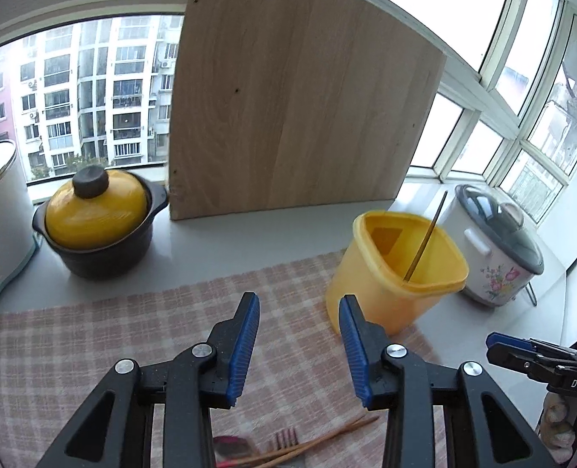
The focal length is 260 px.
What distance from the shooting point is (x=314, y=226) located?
0.481 meters

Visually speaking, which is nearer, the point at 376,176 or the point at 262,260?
the point at 262,260

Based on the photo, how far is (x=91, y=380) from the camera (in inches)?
7.41

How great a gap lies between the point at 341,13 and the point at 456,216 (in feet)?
1.376

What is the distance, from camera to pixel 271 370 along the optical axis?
0.877 ft

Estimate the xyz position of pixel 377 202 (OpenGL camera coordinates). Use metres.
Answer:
(0.219, 0.080, -0.623)

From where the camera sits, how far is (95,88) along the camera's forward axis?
29.6 cm

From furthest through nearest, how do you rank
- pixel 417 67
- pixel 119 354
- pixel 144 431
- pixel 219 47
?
pixel 417 67, pixel 219 47, pixel 119 354, pixel 144 431

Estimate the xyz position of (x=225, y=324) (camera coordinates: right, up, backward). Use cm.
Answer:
(-2.4, -3.4, -9.4)

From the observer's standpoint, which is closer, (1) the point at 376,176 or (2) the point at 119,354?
(2) the point at 119,354

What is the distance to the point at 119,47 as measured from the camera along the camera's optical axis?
269mm

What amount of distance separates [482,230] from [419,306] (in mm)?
242

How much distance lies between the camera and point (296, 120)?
39.3 cm

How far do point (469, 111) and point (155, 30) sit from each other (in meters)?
0.996

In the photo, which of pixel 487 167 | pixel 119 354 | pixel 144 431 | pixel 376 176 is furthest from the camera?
pixel 487 167

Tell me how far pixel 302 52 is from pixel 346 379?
447mm

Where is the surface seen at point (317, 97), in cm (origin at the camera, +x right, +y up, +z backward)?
(4.5, 22.0, -38.1)

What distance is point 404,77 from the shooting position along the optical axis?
1.394ft

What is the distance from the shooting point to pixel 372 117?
0.458 m

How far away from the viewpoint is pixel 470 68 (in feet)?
1.966

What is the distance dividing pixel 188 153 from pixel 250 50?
167mm

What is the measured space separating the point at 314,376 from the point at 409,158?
54.8cm

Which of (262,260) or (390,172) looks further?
(390,172)
